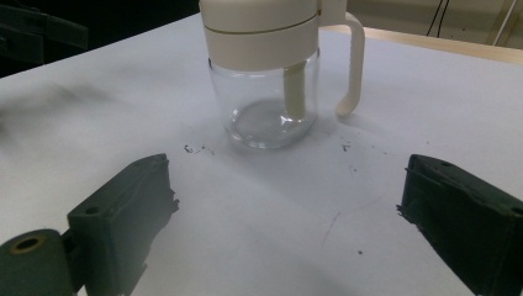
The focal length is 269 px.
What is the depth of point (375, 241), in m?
0.151
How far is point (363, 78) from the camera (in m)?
0.291
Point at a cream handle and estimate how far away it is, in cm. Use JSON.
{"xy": [353, 66], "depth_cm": 20.8}
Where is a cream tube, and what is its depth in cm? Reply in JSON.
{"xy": [295, 89], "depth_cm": 18.8}
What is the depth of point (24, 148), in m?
0.256
